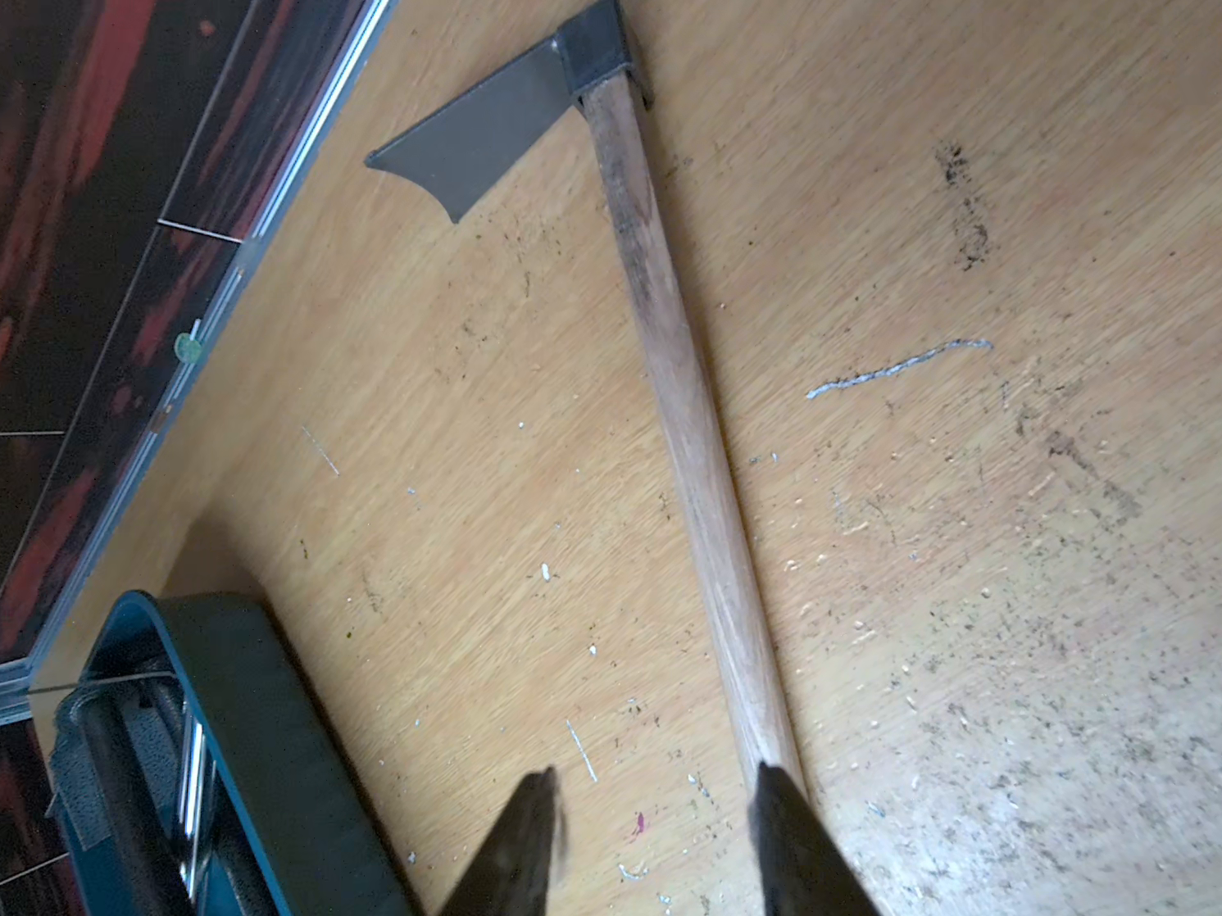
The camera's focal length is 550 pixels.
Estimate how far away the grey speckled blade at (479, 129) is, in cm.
26.0
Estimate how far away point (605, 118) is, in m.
0.232
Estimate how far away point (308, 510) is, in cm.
38.9
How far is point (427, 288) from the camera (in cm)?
32.5
